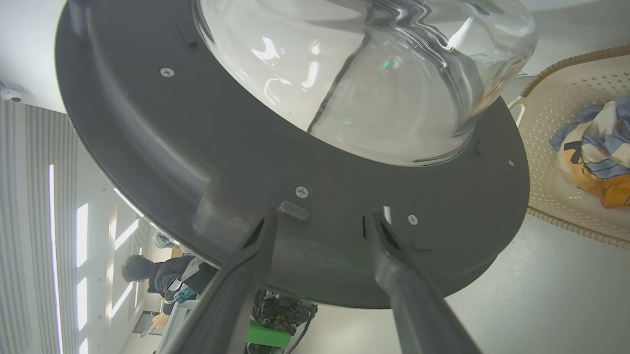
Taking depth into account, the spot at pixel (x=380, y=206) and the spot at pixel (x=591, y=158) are 44.7 cm apart.
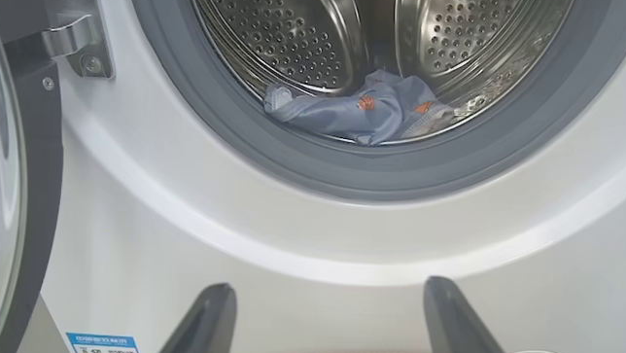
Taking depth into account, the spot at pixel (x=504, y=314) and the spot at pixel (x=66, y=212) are 37.5 cm apart.
